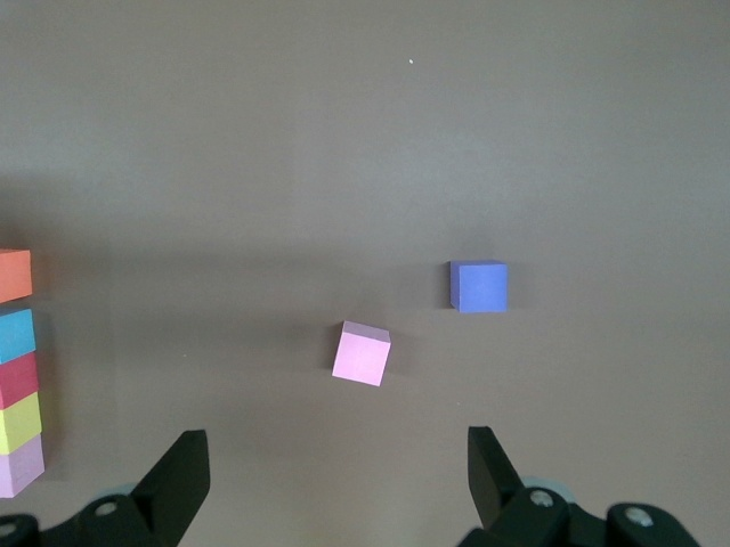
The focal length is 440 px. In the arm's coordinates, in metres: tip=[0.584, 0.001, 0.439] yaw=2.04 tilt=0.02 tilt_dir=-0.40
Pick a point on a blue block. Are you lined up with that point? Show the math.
Blue block: at (477, 279)
Going straight down, the gripper lands at: (361, 277)
Gap right in the image ≈ 0.144 m
Gap up in the image ≈ 0.002 m
Image right, in the arm's axes = (cos(yaw), sin(yaw)) = (cos(2.04), sin(2.04)) = (-0.452, 0.892)
Image up, in the arm's axes = (-sin(yaw), cos(yaw)) = (-0.892, -0.452)
Move = gap right × image right + gap up × image up = 0.144 × (-0.452, 0.892) + 0.002 × (-0.892, -0.452) = (-0.067, 0.128) m
Target = tip + move = (0.584, 0.001) + (-0.067, 0.128) = (0.517, 0.129) m
Length of the move = √((-0.067)² + 0.128²) = 0.144 m
Lined up (within 0.02 m)? 0.144 ≥ 0.02, so no
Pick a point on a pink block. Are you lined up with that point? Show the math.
Pink block: at (363, 348)
Going straight down, the gripper lands at: (361, 277)
Gap right in the image ≈ 0.001 m
Gap up in the image ≈ -0.084 m
Image right, in the arm's axes = (cos(yaw), sin(yaw)) = (cos(2.04), sin(2.04)) = (-0.452, 0.892)
Image up, in the arm's axes = (-sin(yaw), cos(yaw)) = (-0.892, -0.452)
Move = gap right × image right + gap up × image up = 0.001 × (-0.452, 0.892) + (-0.084) × (-0.892, -0.452) = (0.074, 0.039) m
Target = tip + move = (0.584, 0.001) + (0.074, 0.039) = (0.658, 0.040) m
Length of the move = √(0.074² + 0.039²) = 0.084 m
Lined up (within 0.02 m)? 0.084 ≥ 0.02, so no
